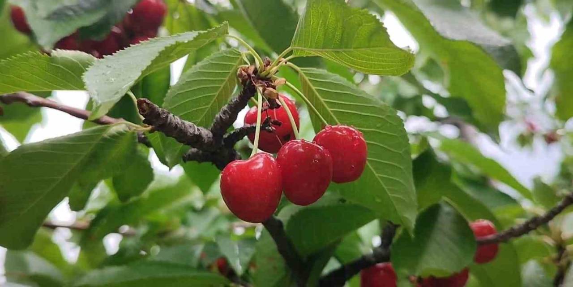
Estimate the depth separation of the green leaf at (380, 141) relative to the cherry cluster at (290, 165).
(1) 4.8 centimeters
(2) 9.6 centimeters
1

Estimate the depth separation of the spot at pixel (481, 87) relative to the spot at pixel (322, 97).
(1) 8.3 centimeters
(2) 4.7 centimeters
1

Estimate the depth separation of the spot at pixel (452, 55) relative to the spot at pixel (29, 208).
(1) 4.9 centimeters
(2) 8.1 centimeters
2

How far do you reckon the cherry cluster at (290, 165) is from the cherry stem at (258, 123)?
2.0 centimeters

